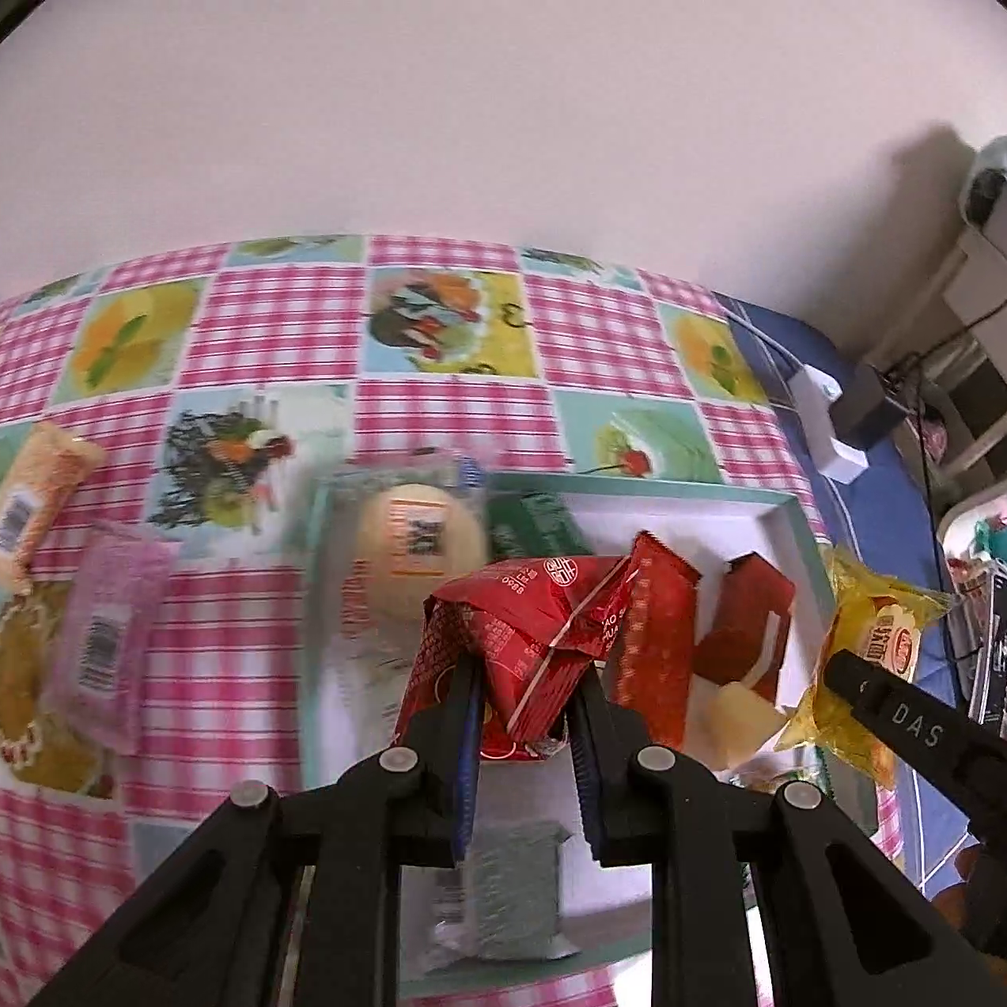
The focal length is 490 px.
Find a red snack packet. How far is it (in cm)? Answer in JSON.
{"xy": [541, 619], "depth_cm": 11.0}
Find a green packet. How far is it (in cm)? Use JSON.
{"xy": [528, 523], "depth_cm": 23.0}
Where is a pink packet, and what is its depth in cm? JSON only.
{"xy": [141, 565], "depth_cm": 17.4}
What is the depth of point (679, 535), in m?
0.284
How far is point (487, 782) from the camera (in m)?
0.196
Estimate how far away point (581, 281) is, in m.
0.376
